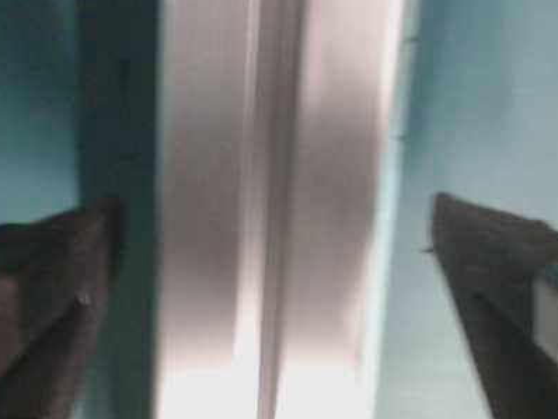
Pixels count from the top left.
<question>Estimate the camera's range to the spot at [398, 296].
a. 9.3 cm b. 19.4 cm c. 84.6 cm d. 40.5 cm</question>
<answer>b</answer>
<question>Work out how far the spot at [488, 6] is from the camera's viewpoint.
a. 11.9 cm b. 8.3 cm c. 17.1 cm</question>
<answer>c</answer>
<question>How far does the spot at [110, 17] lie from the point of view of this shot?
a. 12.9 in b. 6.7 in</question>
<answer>b</answer>
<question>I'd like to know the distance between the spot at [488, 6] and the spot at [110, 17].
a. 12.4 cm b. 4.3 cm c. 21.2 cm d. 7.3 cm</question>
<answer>d</answer>
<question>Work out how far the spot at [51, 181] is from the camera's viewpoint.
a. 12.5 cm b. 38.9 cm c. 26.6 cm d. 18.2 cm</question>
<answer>d</answer>
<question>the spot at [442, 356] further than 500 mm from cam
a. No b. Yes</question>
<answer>a</answer>
